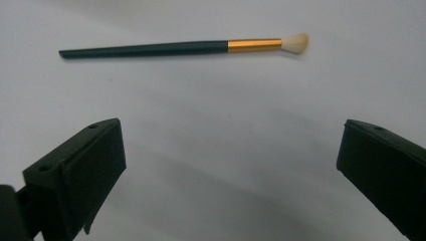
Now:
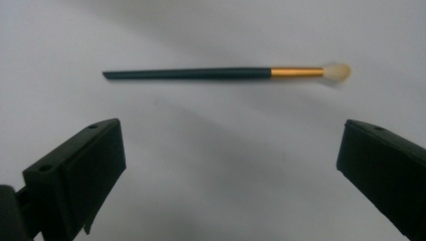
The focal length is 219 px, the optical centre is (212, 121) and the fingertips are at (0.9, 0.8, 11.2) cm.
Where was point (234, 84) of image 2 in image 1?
[192, 59]
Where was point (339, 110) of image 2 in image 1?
[307, 86]
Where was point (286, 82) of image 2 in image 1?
[246, 56]
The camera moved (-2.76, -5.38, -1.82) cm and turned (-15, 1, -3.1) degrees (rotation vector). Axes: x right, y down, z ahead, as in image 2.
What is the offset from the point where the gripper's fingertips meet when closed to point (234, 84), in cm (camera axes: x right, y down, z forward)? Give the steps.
Same point in image 1: (192, 59)
Lens distortion: small
Without the rotation = (192, 59) rotated by (15, -1, 3.1) degrees = (191, -11)
Disparity in y = -11 - 84 = -95 px
Pixels from centre = -11 - 121 = -132 px
Depth = (focal length · move down - pixels from centre · move ahead) / disparity = (219 · (-5.38) - (-132) · (-1.82)) / (-95) = (-1178.22 - 240.24) / (-95) = -1418.46 / (-95) = 14.9 cm
Right of the camera = (x - centre x) · depth / focal length = (234 - 212) · 14.9 / 219 = 1.5 cm
Down from the camera = (y - centre y) · depth / focal length = (84 - 121) · 14.9 / 219 = -2.5 cm
From the fingertips = (right, down, depth) - fingertips = (1.5, -2.5, 14.9) - (0.9, 0.8, 11.2) = (0.6, -3.3, 3.7) cm
Between the fingers? no
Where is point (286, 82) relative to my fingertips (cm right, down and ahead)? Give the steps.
Same point in image 1: (246, 56)
Lens distortion: small
Without the rotation = (246, 56) rotated by (15, -1, 3.1) degrees = (252, -11)
Disparity in y = -11 - 82 = -93 px
Pixels from centre = -11 - 121 = -132 px
Depth = (focal length · move down - pixels from centre · move ahead) / disparity = (219 · (-5.38) - (-132) · (-1.82)) / (-93) = (-1178.22 - 240.24) / (-93) = -1418.46 / (-93) = 15.3 cm
Right of the camera = (x - centre x) · depth / focal length = (286 - 212) · 15.3 / 219 = 5.2 cm
Down from the camera = (y - centre y) · depth / focal length = (82 - 121) · 15.3 / 219 = -2.7 cm
From the fingertips = (right, down, depth) - fingertips = (5.2, -2.7, 15.3) - (0.9, 0.8, 11.2) = (4.3, -3.5, 4.1) cm
Between the fingers? no
